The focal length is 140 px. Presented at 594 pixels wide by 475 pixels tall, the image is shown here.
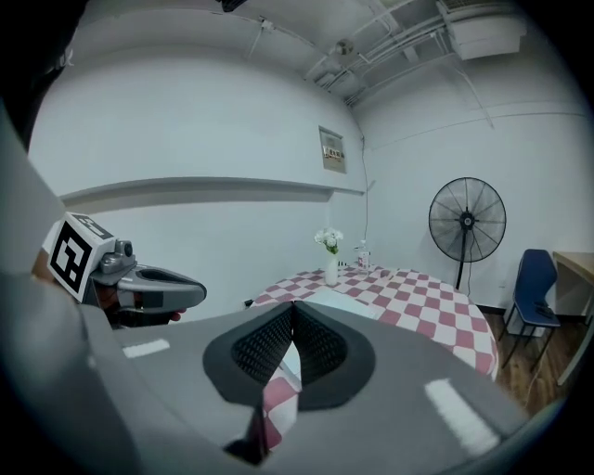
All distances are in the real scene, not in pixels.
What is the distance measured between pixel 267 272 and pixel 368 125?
95.48 inches

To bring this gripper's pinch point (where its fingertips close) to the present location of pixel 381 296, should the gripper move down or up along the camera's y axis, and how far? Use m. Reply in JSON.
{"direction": "down", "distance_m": 0.231}

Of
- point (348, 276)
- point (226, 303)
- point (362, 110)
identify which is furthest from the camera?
point (362, 110)

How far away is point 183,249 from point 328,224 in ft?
4.91

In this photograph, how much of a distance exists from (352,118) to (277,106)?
1348mm

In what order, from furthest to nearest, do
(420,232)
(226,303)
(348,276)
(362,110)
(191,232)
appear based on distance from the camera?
(362,110) → (420,232) → (226,303) → (191,232) → (348,276)

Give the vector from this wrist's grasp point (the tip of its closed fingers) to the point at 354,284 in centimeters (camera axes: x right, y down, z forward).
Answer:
(32.9, 22.2, 60.6)

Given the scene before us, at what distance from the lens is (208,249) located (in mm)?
1005

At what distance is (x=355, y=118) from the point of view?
69.54 inches

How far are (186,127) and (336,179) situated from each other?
1.51 metres

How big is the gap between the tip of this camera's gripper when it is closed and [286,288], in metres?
0.69

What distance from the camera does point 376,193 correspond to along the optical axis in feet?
5.83

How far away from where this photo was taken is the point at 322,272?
948 millimetres

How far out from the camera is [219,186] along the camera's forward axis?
3.385ft

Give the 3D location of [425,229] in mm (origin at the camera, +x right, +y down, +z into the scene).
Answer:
(1524, -54, 1297)

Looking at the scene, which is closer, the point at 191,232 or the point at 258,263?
the point at 191,232

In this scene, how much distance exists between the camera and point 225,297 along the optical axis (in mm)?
1077

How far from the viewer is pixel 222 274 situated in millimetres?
1065

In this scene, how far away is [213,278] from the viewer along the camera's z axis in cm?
102.9

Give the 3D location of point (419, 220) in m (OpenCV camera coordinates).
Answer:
(1.473, -0.166, 1.352)

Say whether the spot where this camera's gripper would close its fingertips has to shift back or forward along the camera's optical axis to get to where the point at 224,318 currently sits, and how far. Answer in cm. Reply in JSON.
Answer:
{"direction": "back", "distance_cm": 4.2}

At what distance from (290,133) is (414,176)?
1.51 m

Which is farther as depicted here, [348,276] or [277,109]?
[277,109]

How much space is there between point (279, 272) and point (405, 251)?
157.2cm

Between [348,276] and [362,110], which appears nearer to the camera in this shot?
[348,276]

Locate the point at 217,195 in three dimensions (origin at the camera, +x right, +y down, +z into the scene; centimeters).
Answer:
(-62.5, -31.5, 103.0)

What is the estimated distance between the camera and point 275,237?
1321 millimetres
